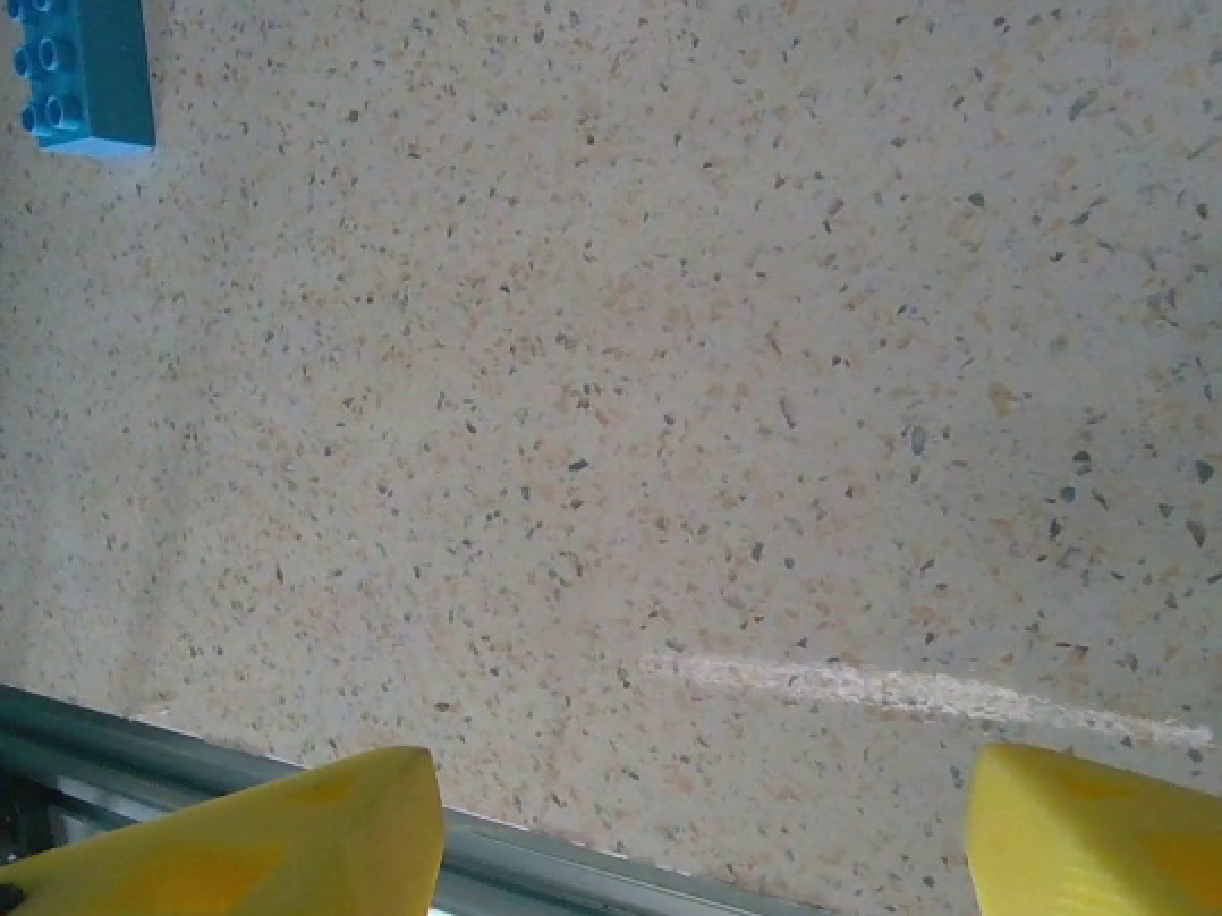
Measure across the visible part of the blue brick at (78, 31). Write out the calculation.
True size ≈ 3.5 cm
Endpoints: (24, 38), (141, 25)
Size in pixels = √((141 - 24)² + (38 - 25)²) = 118 px
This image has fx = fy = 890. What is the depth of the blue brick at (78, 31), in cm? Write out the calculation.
Depth = focal length × true size / size in pixels = 890 × 3.5 / 118 = 26.4 cm
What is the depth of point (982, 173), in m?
0.152
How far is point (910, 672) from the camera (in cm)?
17.2
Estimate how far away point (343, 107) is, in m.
0.229
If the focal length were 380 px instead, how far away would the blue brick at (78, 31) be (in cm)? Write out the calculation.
Depth = focal length × true size / size in pixels = 380 × 3.5 / 118 = 11.3 cm
